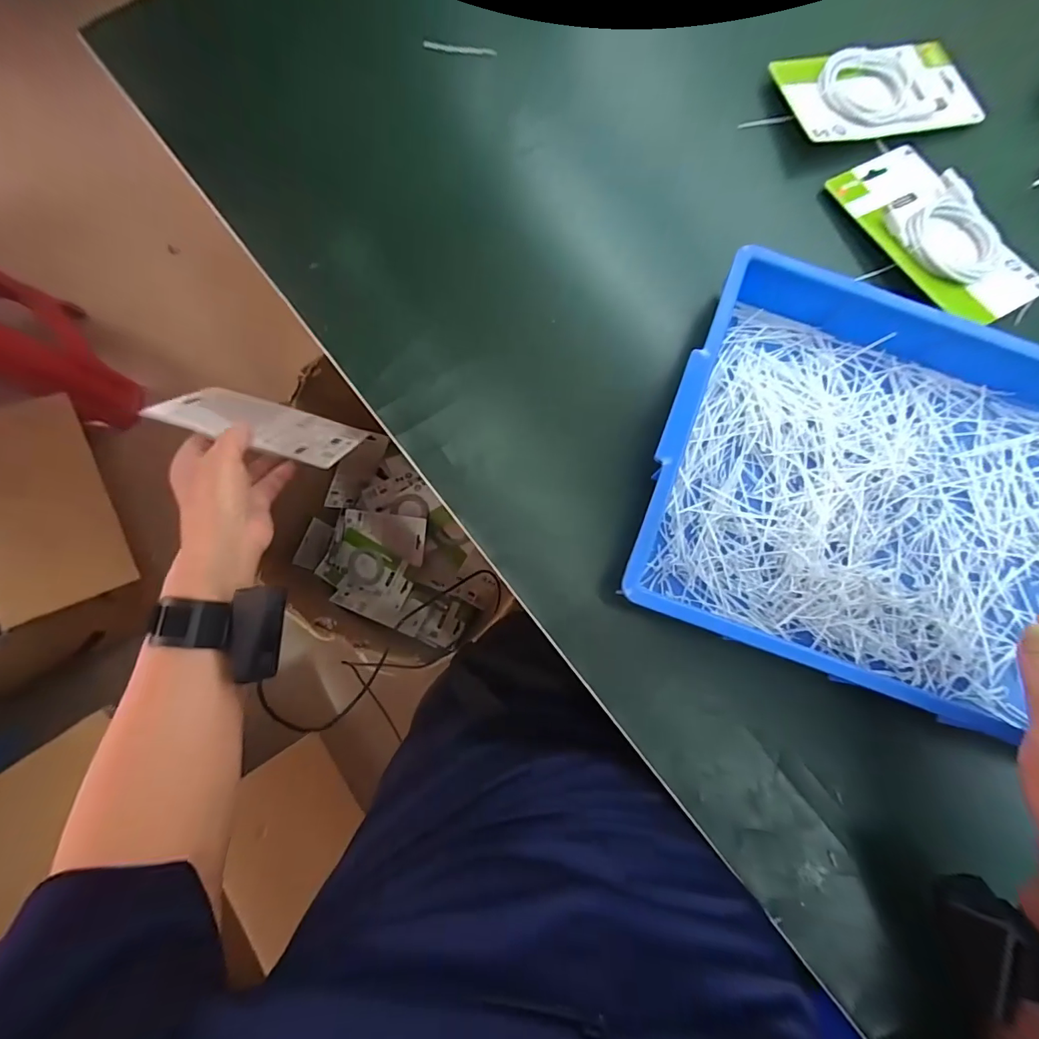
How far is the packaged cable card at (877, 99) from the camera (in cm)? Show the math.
Edges: (785, 103), (963, 78)
Physical span ≈ 15.7 cm
Apparent span = √((963 - 785)² + (103 - 78)²) = 180 px
Focal length ≈ 460 px
Distance = focal length × physical span / apparent span = 460 × 15.7 / 180 = 40.1 cm
